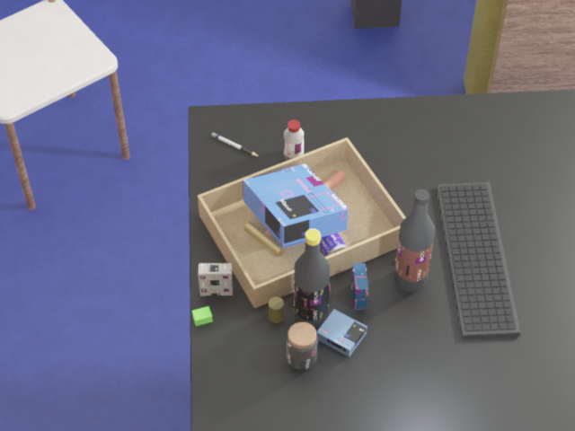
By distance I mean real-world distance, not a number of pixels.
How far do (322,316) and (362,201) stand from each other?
375 mm

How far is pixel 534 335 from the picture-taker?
259.6 cm

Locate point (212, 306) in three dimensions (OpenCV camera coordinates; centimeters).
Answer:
(-16.9, 20.5, 264.4)

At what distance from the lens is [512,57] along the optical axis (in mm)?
4026

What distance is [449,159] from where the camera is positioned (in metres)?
2.92

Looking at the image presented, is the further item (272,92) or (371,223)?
(272,92)

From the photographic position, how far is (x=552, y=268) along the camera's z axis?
2.71m

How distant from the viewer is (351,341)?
2.55m

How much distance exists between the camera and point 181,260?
387.8 centimetres

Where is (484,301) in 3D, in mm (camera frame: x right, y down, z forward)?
(442, 192, 2633)

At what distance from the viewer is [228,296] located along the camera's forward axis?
104.77 inches

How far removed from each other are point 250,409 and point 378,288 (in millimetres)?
422

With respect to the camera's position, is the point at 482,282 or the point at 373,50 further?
the point at 373,50

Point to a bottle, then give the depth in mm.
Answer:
[414,246], 2536 mm

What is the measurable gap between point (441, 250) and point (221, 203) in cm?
53.3

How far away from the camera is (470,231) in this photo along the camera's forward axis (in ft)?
9.04

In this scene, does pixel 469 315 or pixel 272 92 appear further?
pixel 272 92

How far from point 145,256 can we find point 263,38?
1113 millimetres
